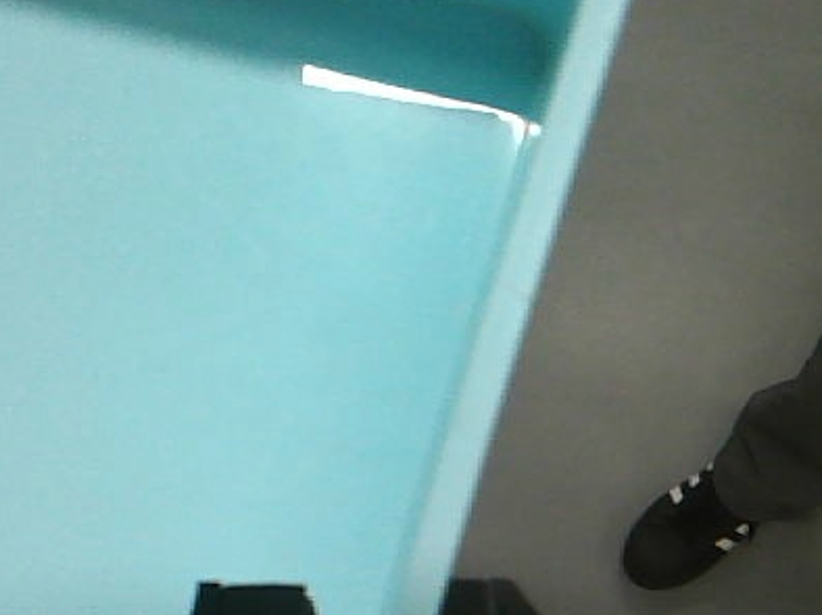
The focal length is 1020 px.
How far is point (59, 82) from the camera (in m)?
0.218
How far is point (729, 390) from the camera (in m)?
1.335
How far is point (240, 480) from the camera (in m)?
0.206
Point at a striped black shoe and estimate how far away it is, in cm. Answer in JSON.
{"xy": [689, 530], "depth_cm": 123.0}
